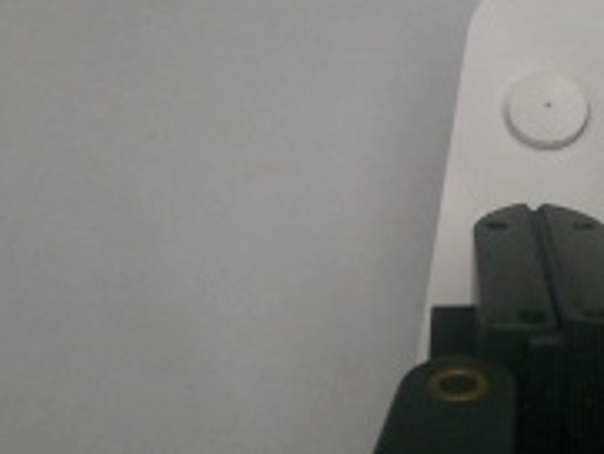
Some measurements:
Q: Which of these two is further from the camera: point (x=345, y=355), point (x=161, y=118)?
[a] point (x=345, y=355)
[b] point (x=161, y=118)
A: [b]
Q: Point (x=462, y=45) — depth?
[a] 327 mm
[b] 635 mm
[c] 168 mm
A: [c]
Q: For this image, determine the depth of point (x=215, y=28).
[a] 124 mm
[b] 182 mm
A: [b]
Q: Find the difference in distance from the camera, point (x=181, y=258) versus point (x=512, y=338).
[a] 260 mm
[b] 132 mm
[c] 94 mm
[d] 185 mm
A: [c]
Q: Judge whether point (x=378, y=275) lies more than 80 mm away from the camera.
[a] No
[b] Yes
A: [b]
